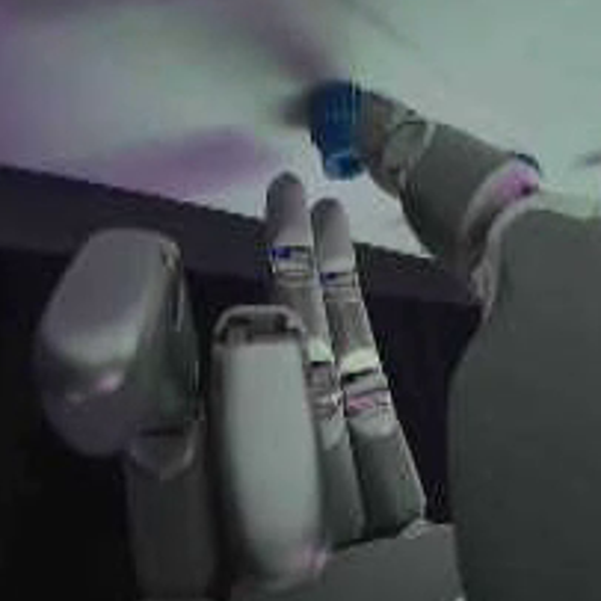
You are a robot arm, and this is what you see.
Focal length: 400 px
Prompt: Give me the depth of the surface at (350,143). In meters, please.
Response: Approximately 0.117 meters.

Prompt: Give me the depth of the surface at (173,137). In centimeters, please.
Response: Approximately 13.6 centimeters.

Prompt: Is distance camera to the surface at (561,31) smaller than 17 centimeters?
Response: Yes.

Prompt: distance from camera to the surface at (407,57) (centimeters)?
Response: Approximately 10.7 centimeters.

